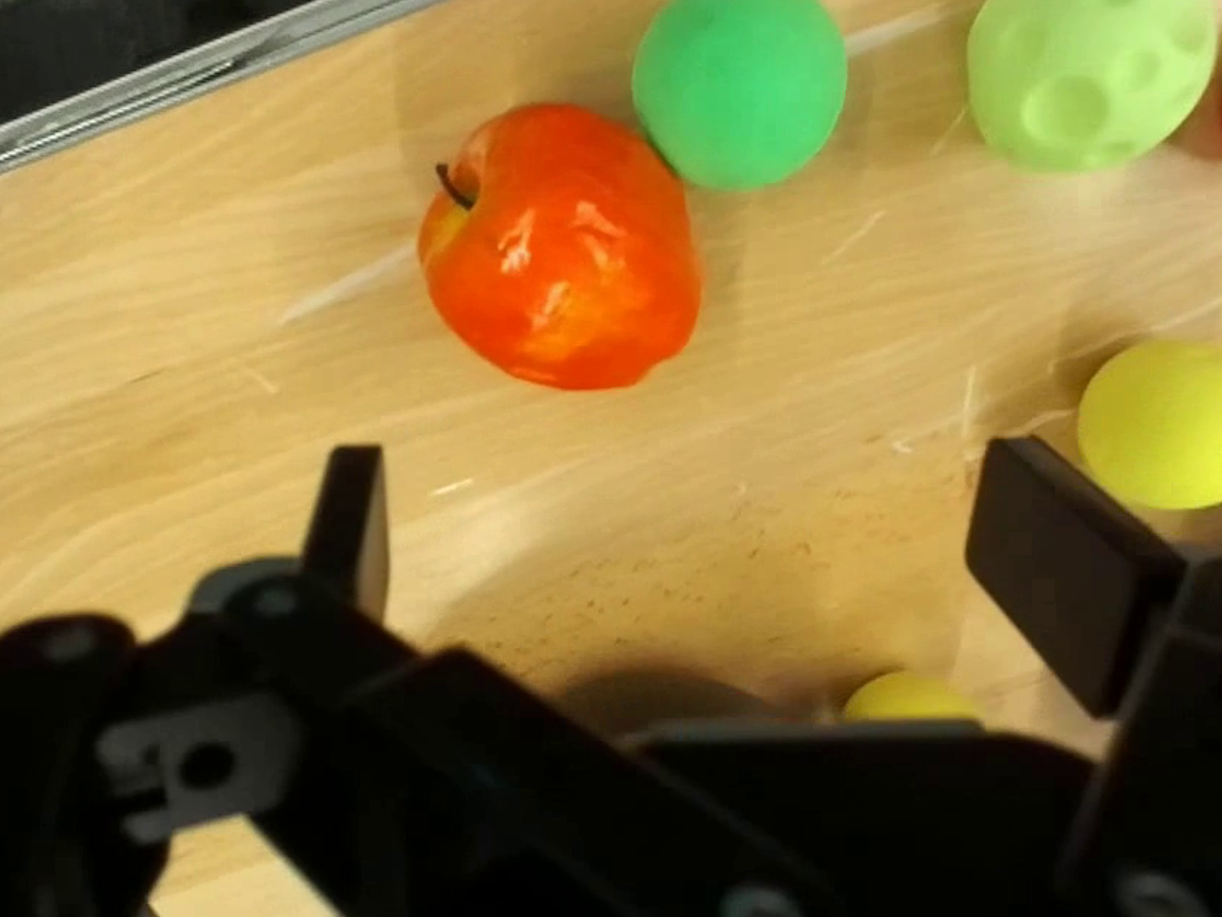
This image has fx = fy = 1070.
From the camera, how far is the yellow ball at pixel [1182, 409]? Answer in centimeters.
Depth: 34.9 cm.
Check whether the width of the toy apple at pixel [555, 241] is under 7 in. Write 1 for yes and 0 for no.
1
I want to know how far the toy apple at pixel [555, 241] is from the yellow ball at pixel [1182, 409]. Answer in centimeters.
roughly 22.5 cm
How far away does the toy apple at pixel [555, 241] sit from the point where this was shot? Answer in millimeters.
272 mm.
